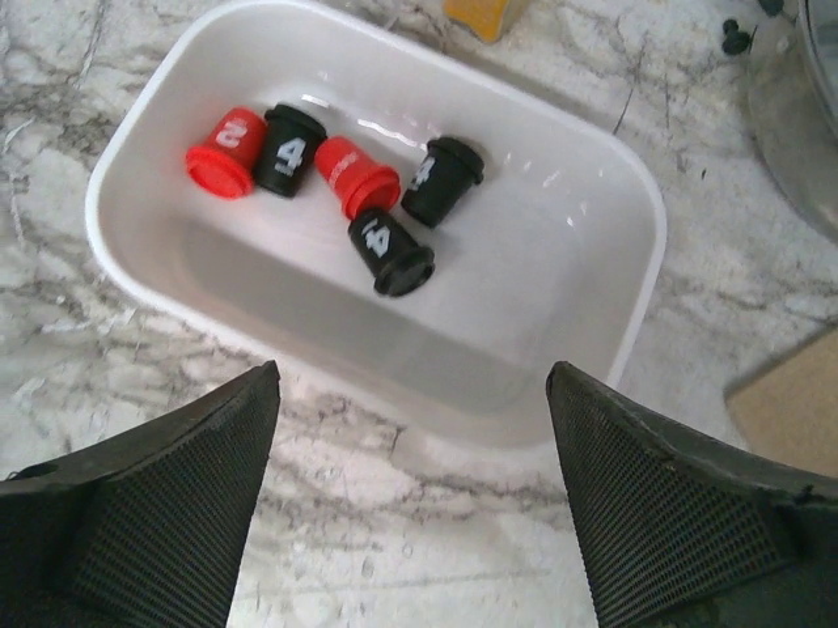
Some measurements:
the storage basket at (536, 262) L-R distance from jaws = right 7.1 cm
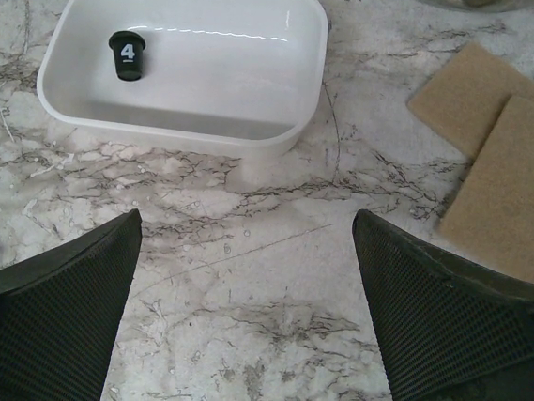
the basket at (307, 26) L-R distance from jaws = right 5.6 cm
